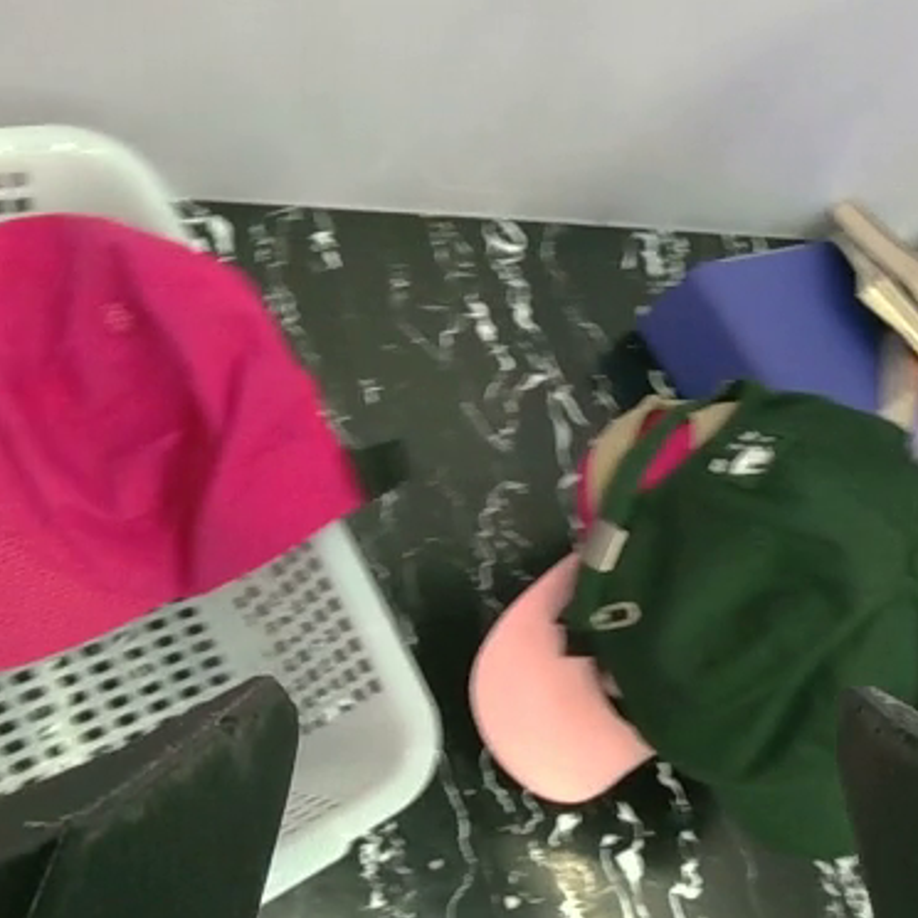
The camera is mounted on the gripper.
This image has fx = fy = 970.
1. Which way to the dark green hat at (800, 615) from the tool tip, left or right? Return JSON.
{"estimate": "right"}
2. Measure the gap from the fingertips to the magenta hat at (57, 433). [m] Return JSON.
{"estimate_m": 0.388}
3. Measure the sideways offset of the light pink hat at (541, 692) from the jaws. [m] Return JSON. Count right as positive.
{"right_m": -0.020}
